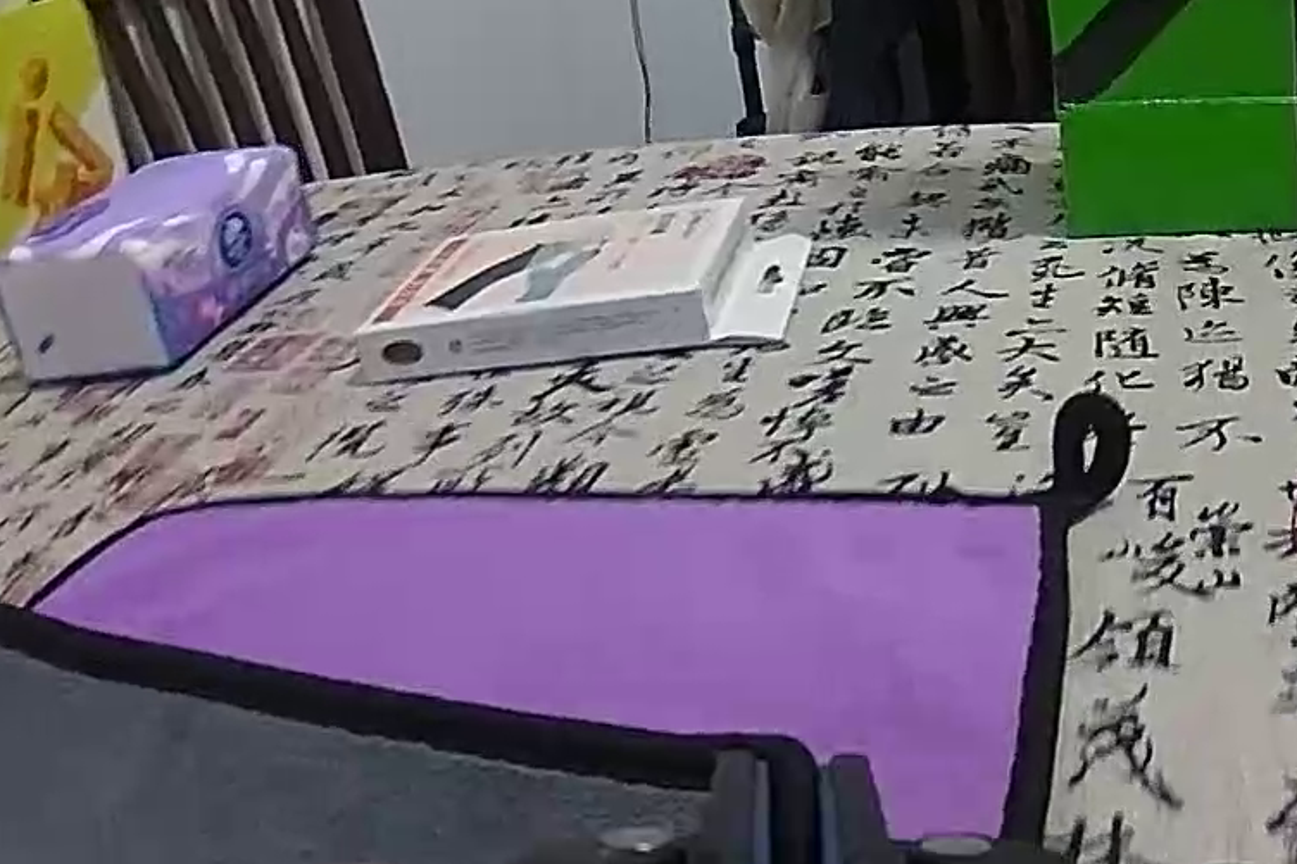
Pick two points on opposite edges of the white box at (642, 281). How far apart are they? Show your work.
Physical size: about 16.1 cm
Edges: (378, 306), (804, 266)
Size in pixels = sqrt((804 - 378)^2 + (306 - 266)^2) = 428 px
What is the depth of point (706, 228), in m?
0.468
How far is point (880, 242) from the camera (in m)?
0.500
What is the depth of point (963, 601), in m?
0.278
